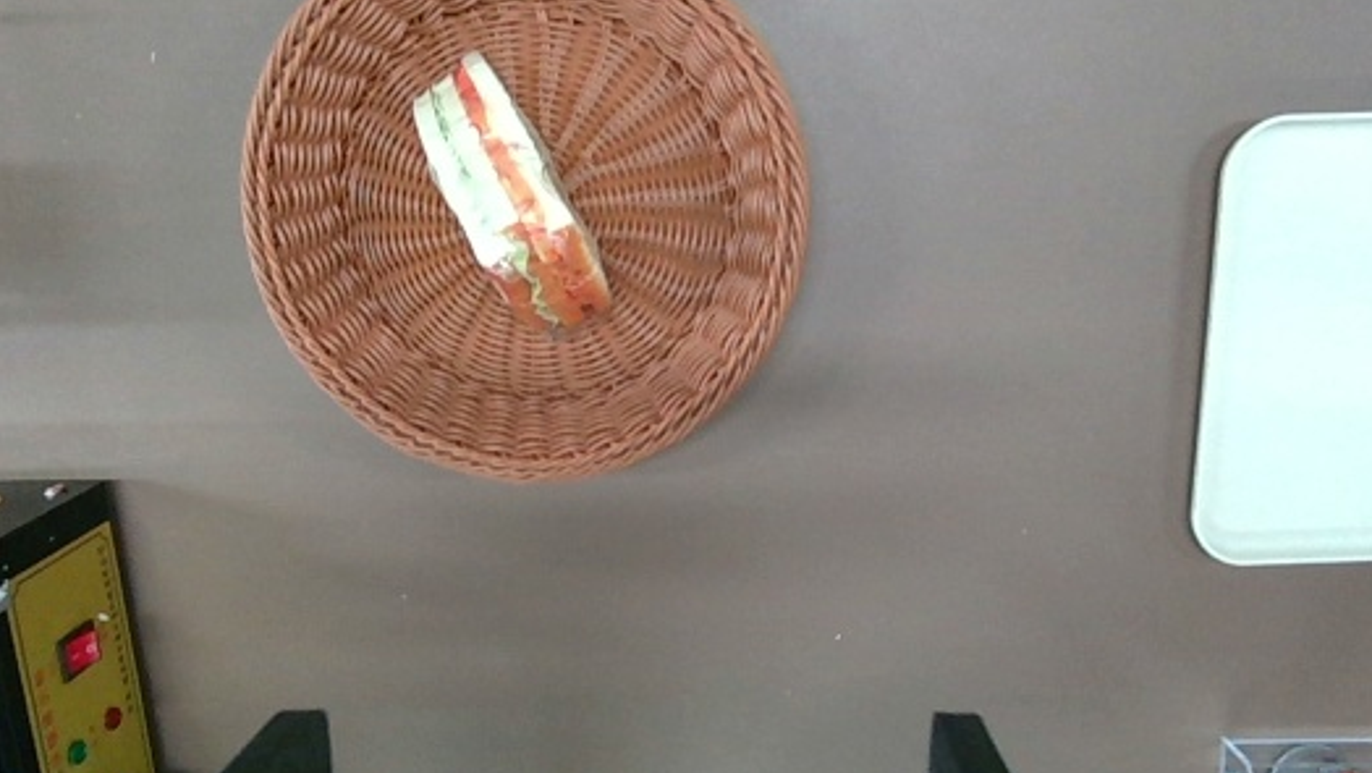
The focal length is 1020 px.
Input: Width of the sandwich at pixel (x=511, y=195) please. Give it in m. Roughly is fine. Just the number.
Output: 0.05
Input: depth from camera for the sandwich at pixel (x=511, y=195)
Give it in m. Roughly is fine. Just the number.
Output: 0.47
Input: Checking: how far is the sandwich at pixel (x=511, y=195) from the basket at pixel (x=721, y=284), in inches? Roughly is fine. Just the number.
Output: 6
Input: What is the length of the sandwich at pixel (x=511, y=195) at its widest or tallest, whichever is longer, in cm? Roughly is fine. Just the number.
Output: 15
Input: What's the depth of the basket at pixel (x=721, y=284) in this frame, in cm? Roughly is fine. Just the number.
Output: 57
